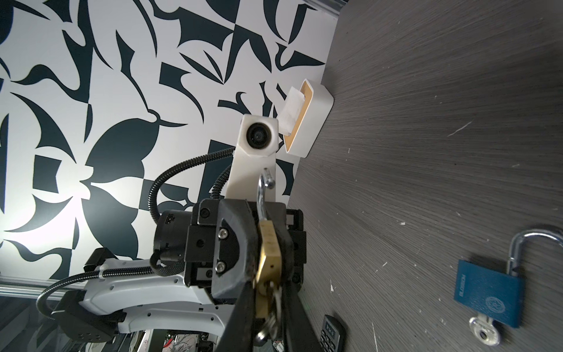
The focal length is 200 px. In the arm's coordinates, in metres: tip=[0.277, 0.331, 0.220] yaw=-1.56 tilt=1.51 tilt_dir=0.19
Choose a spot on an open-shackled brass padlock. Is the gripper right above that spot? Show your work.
Open-shackled brass padlock: pixel (267, 252)
Going straight down, the gripper lands at: (540, 338)
Error right in the image ≈ 0.024 m (as if seen from straight overhead; perspective puts the point's pixel left of the landing spot)
Error up in the image ≈ 0.003 m
Image right, in the arm's axes = (cos(yaw), sin(yaw)) = (cos(-1.56), sin(-1.56)) = (0.011, -1.000)
Image up, in the arm's axes = (-sin(yaw), cos(yaw)) = (1.000, 0.011)
Move = error right * image right + error up * image up = 0.024 * (0.011, -1.000) + 0.003 * (1.000, 0.011) = (0.003, -0.024) m
Goal = tip + move = (0.277, 0.331) + (0.003, -0.024) = (0.280, 0.307) m
Distance to move = sqrt(0.003^2 + (-0.024)^2) = 0.024 m
Lined up (within 0.02 m)? 0.024 >= 0.02, so no
